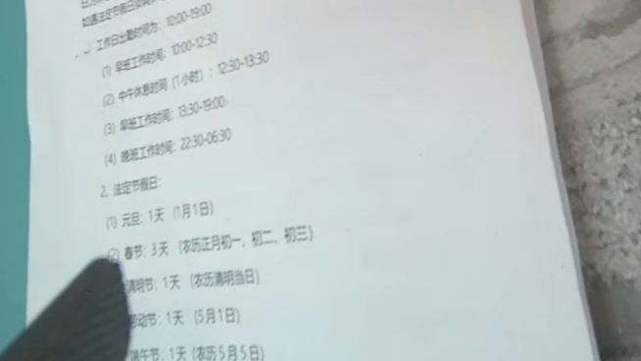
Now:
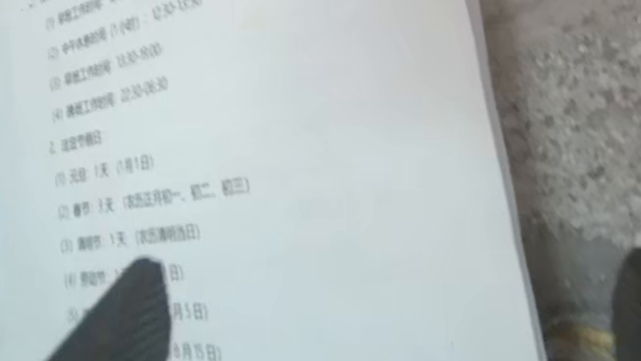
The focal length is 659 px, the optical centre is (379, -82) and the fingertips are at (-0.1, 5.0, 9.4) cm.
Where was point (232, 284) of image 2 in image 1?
[292, 327]
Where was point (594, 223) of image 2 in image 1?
out of view
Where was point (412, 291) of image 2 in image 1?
[474, 333]
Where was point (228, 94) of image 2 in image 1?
[294, 147]
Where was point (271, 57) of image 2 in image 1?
[338, 114]
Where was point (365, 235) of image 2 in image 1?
[428, 282]
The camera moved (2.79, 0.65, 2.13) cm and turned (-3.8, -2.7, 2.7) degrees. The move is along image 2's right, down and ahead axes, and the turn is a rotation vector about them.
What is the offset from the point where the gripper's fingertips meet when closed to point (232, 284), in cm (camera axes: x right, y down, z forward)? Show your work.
Match in image 1: (292, 327)
Lens distortion: small
Corrected for the turn = (292, 327) rotated by (3.8, 2.7, -2.7) degrees = (344, 270)
Shift in x = 344 - 232 = 112 px
Pixels from centre = 344 - 379 = -35 px
Depth = (focal length × move right - pixels from centre × move ahead) / shift = (659 × 2.79 - (-35) × 2.13) / 112 = (1838.61 - (-74.55)) / 112 = 1913.16 / 112 = 17.1 cm
Right of the camera ≈ -3.8 cm
Down from the camera ≈ 8.9 cm
Offset = (right, down, depth) - fingertips = (-3.8, 8.9, 17.1) - (-0.1, 5.0, 9.4) = (-3.7, 3.9, 7.7) cm
Would the fingertips close on that exact spot? no
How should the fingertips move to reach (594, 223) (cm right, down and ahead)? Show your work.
Match in image 1: out of view, so can't triangulate
Estimated depth ≈ 12.6 cm
Right of the camera ≈ 4.1 cm
Down from the camera ≈ 5.5 cm
Offset = (right, down, depth) - fingertips = (4.1, 5.5, 12.6) - (-0.1, 5.0, 9.4) = (4.2, 0.5, 3.2) cm
Would the fingertips close on that exact spot? no
